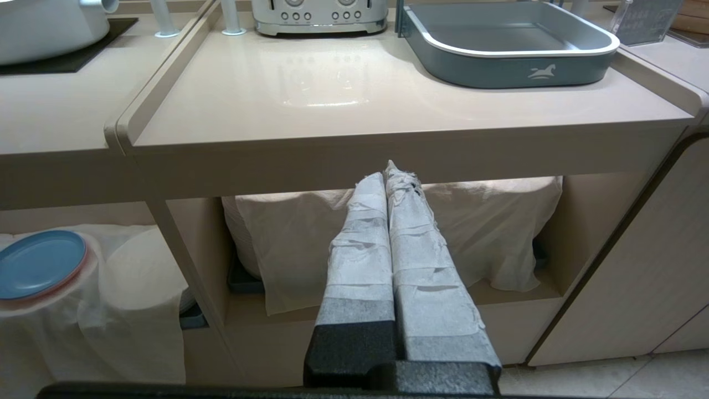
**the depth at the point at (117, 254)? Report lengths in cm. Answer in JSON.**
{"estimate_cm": 87.0}

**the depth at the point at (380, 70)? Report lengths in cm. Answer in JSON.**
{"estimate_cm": 66.4}

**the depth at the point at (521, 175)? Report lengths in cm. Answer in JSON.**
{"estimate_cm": 57.3}

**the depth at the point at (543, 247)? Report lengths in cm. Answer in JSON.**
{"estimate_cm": 91.3}

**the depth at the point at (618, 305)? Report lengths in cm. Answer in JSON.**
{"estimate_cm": 91.6}

